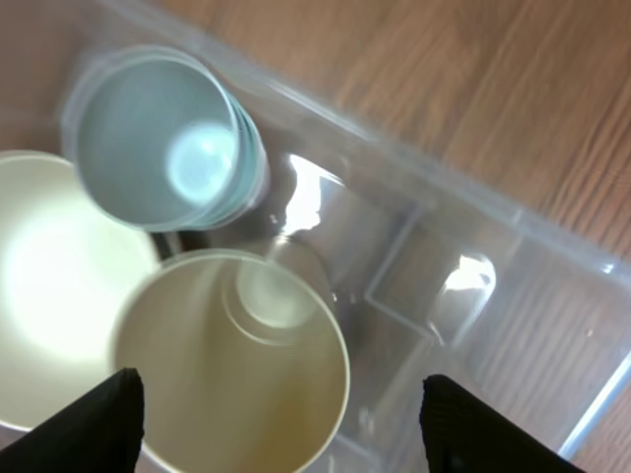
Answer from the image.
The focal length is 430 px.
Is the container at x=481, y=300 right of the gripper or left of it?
right
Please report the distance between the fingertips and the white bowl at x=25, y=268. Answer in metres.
about 0.292m
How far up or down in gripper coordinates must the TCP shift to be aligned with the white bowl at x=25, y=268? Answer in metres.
0.087m down
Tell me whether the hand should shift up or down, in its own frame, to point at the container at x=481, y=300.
down
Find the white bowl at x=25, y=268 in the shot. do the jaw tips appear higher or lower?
lower
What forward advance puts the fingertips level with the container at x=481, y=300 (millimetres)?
about 188mm
